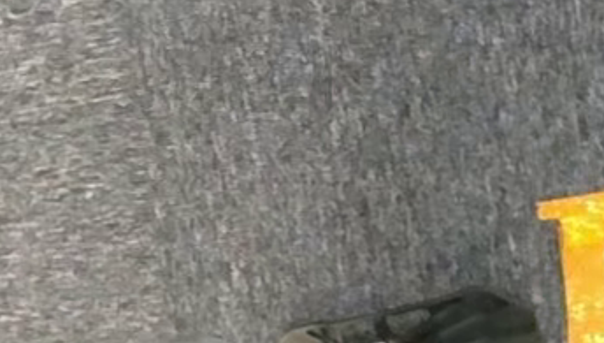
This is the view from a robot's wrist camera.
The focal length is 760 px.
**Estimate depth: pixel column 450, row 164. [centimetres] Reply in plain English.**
The camera is 62.6 centimetres from pixel column 450, row 164.

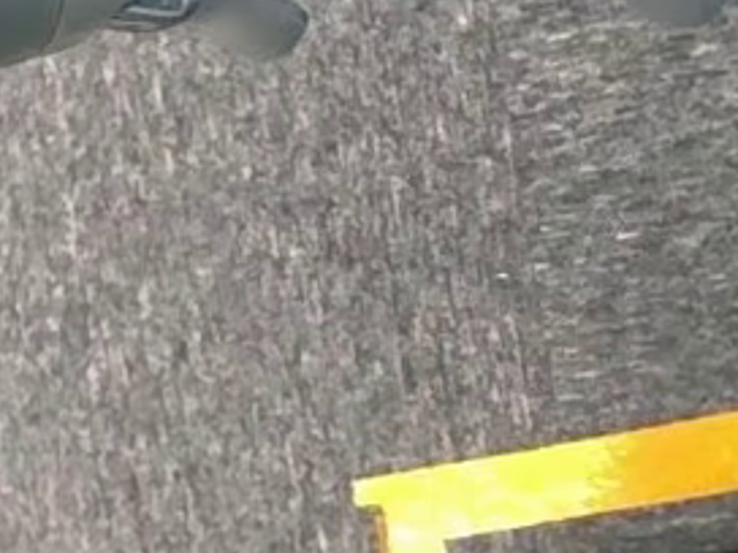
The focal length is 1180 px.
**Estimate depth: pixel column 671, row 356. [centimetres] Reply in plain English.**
The camera is 60.3 centimetres from pixel column 671, row 356.

